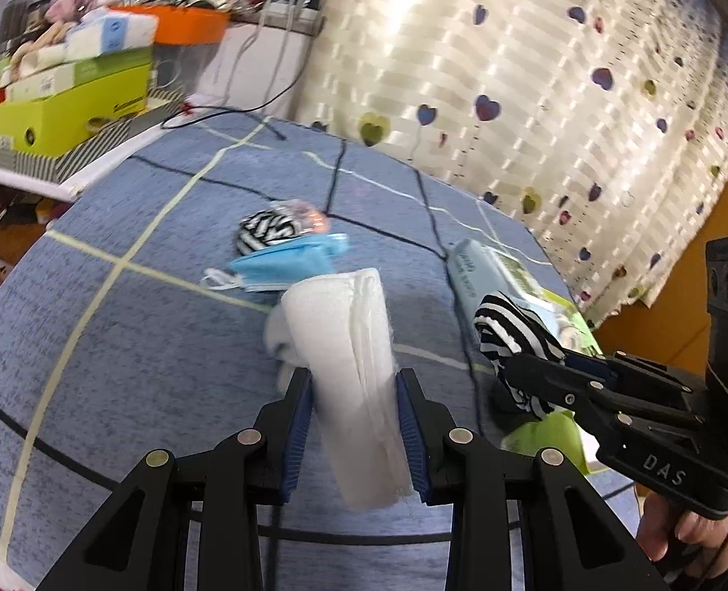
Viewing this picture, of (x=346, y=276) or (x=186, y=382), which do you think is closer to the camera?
(x=346, y=276)

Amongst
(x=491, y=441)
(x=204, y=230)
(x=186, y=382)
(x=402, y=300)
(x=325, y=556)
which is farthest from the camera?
(x=402, y=300)

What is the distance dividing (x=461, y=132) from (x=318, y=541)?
776mm

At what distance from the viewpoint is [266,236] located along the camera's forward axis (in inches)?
9.88

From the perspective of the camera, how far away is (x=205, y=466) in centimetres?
6.5

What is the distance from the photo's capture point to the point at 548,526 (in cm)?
4.4

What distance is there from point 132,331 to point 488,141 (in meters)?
0.77

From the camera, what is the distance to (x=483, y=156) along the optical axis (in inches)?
26.47

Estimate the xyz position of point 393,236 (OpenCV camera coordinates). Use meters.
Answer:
(0.037, -0.073, 0.382)

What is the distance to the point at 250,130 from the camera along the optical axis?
0.45 metres

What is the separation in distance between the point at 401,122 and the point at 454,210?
0.709 feet

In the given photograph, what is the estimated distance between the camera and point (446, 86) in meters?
0.53

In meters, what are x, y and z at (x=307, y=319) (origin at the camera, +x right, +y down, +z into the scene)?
(-0.023, 0.010, 0.126)

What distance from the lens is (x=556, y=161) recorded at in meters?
0.64

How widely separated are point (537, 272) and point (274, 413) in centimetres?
58.2

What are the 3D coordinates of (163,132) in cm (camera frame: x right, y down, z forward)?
(-30.4, -25.3, 35.5)

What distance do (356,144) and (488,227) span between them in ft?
1.02

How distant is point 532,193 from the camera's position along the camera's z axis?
0.73 m

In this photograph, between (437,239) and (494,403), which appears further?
(437,239)

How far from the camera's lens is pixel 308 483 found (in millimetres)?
159

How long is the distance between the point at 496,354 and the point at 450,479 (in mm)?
101

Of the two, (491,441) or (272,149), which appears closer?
(491,441)

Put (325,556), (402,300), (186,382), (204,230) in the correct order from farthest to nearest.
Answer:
(402,300) > (204,230) > (186,382) > (325,556)
